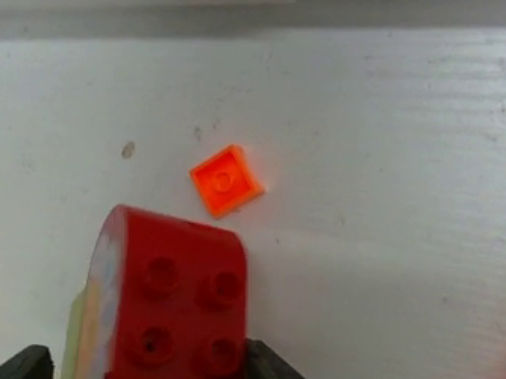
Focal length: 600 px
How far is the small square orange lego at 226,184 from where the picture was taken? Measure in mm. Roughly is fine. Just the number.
180
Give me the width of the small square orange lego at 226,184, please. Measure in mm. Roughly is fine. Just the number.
17
